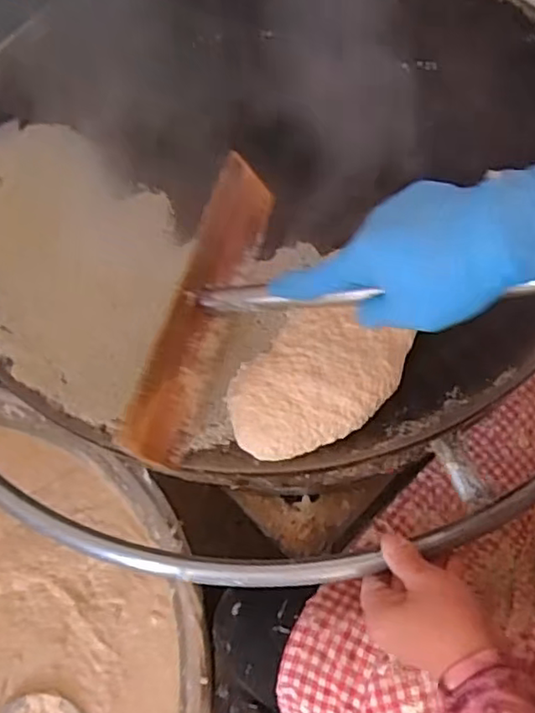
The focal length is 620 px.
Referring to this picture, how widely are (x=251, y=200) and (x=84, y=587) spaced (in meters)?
0.399

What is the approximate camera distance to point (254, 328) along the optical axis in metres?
0.478

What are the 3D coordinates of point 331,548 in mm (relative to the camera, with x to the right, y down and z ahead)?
(66, 191, 613)

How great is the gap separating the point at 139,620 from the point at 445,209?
479mm

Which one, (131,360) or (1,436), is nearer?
(131,360)

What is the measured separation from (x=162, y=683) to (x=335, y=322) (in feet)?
1.206

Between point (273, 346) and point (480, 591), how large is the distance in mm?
254

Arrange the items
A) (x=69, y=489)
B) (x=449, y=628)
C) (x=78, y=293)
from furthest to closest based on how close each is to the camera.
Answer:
1. (x=69, y=489)
2. (x=78, y=293)
3. (x=449, y=628)

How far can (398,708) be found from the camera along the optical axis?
1.349 ft

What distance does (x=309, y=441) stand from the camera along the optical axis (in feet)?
1.374

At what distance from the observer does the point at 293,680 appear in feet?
1.462

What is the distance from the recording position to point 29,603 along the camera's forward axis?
620 mm

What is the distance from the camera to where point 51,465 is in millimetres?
676

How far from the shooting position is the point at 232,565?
43.9 cm

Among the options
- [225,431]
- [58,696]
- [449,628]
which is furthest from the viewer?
[58,696]

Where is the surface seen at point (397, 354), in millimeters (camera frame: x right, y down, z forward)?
(92, -1, 429)

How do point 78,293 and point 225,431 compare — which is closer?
point 225,431

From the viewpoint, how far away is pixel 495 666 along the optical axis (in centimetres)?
32.1

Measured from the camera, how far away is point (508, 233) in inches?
11.54

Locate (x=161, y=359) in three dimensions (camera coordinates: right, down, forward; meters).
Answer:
(-0.067, 0.002, 0.427)

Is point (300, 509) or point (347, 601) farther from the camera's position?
point (300, 509)

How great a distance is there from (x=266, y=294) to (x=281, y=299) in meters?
0.012
